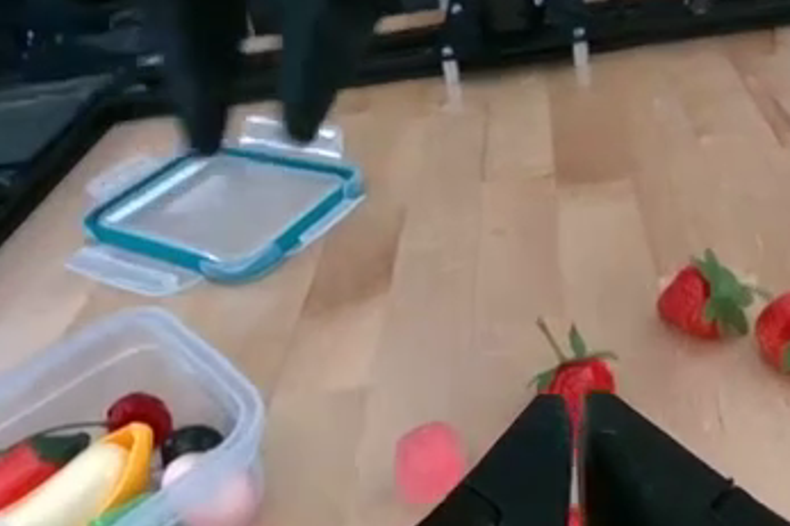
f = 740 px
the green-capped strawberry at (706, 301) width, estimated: 4.0 cm.
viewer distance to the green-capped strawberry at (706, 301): 31.4 cm.
